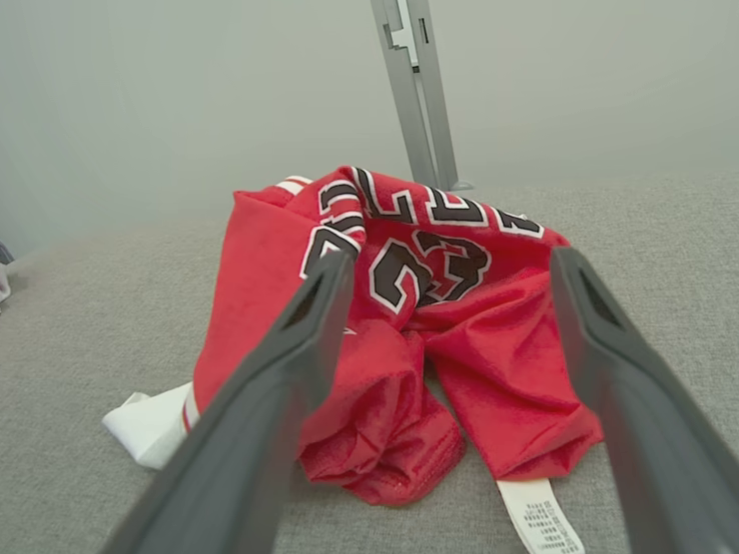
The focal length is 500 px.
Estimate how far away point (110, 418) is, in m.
0.271
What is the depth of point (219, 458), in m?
0.063
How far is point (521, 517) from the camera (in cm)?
18.2
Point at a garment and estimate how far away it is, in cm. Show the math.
Position in the image: (453, 302)
Edge pixels: (373, 502), (447, 193)
Apparent span = √((447 − 373)² + (502 − 193)²) = 318 px
Real span ≈ 14.1 cm
Depth = focal length × real span ÷ apparent span = 500 × 14.1 ÷ 318 = 22.2 cm
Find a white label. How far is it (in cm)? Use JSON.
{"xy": [541, 524], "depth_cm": 18.3}
